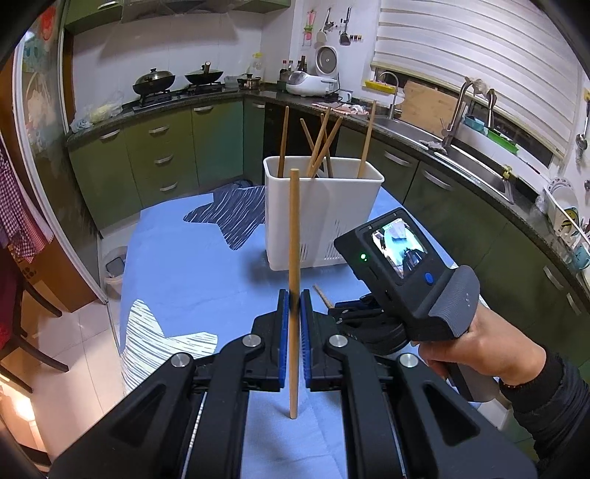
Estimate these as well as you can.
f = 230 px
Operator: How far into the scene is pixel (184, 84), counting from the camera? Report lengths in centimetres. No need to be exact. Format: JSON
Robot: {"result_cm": 142}
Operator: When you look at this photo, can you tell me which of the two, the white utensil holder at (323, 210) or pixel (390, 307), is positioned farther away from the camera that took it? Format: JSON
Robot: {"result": "white utensil holder at (323, 210)"}
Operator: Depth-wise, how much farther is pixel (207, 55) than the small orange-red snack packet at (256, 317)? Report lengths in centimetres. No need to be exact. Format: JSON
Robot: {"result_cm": null}
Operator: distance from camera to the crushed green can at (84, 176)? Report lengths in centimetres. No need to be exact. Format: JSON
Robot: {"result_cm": null}
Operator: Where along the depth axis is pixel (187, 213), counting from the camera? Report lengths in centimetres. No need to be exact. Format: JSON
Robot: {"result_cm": 42}
